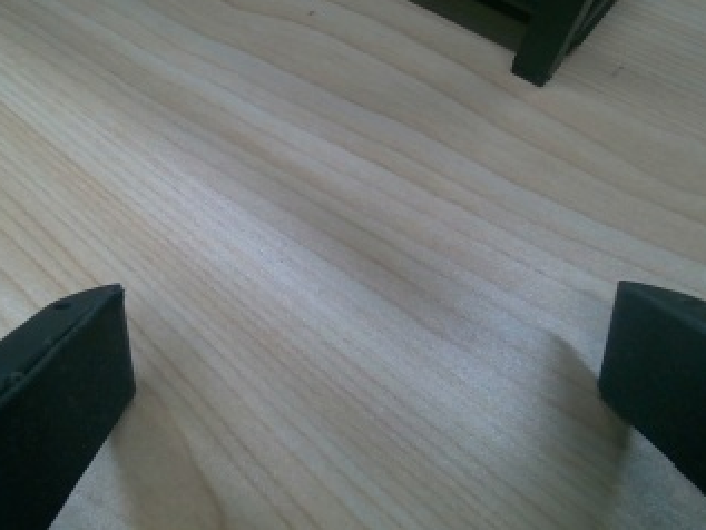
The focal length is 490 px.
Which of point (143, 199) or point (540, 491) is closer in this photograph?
point (540, 491)

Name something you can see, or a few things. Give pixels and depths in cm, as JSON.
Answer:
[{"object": "rack leg", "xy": [548, 43], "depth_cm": 12.6}]

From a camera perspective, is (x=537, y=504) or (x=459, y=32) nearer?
(x=537, y=504)

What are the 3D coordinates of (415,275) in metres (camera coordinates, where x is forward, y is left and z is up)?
(0.108, -0.013, -0.002)

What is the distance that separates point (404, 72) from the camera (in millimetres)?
136

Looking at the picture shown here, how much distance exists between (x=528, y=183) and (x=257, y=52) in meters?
0.083

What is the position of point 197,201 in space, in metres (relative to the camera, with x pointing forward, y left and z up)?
(0.113, 0.037, 0.015)

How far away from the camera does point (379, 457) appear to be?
9.0cm

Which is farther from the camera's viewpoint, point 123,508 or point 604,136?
point 604,136

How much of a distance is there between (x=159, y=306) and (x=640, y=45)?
15.1 centimetres

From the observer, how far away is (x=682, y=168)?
0.413ft

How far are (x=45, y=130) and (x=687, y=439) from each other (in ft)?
0.490

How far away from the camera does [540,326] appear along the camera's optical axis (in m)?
0.104

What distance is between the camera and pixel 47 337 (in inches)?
2.39

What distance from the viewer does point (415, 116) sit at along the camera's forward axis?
0.129m

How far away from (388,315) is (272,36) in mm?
92

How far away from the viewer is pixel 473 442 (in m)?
0.093

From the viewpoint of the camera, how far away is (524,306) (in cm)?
10.6
